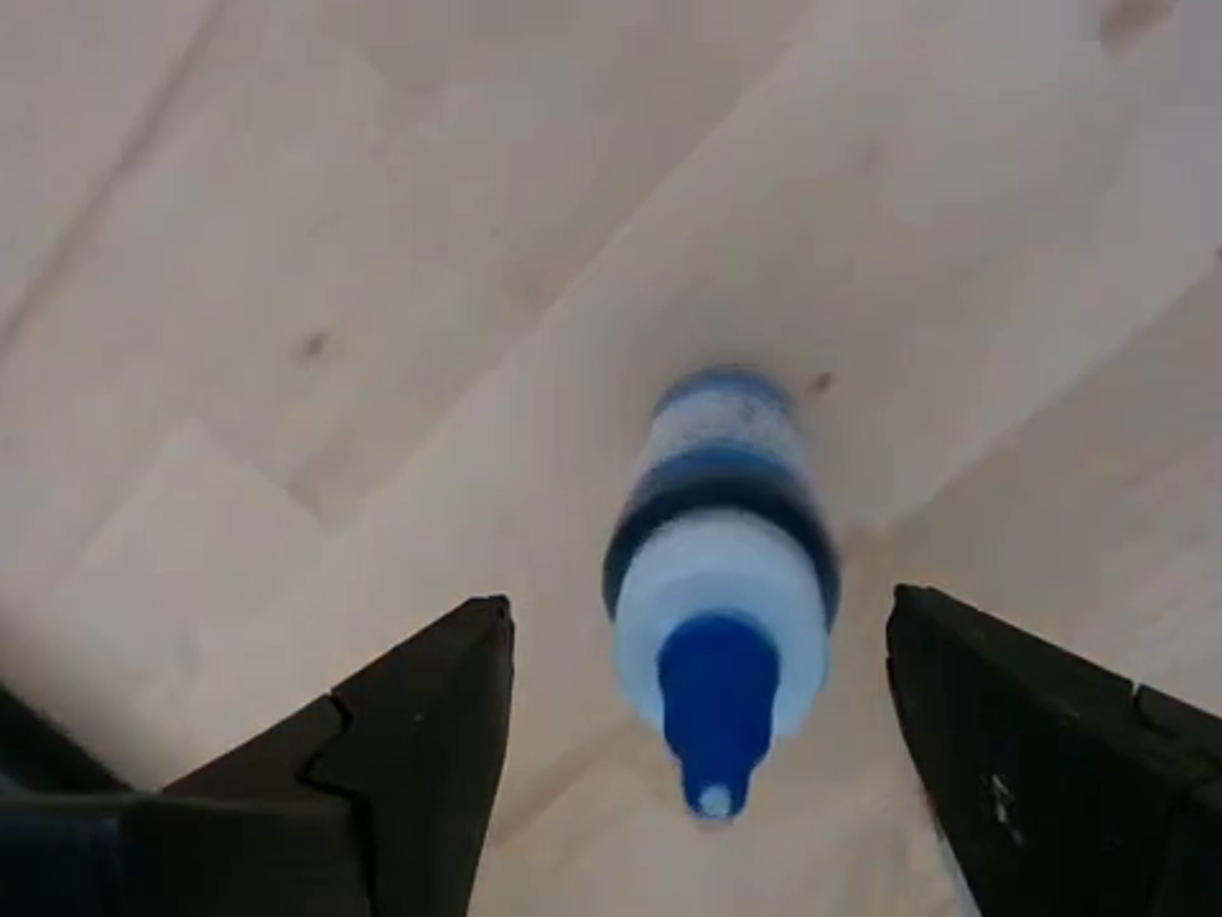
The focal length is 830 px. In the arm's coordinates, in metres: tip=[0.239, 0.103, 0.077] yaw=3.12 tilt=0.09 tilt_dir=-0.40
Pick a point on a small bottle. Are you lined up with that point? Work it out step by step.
Small bottle: at (721, 559)
Where the gripper would land: (694, 610)
Offset right in the picture ≈ 0.003 m
Offset up in the picture ≈ 0.010 m
Picture right, in the arm's axes = (cos(yaw), sin(yaw)) = (cos(3.12), sin(3.12)) = (-1.000, 0.022)
Picture up, in the arm's axes = (-sin(yaw), cos(yaw)) = (-0.022, -1.000)
Move = offset right × picture right + offset up × picture up = 0.003 × (-1.000, 0.022) + 0.010 × (-0.022, -1.000) = (-0.003, -0.010) m
Target = tip + move = (0.239, 0.103) + (-0.003, -0.010) = (0.236, 0.093) m
Length of the move = √((-0.003)² + (-0.010)²) = 0.010 m
Lined up (within 0.02 m)? 0.010 < 0.02, so yes
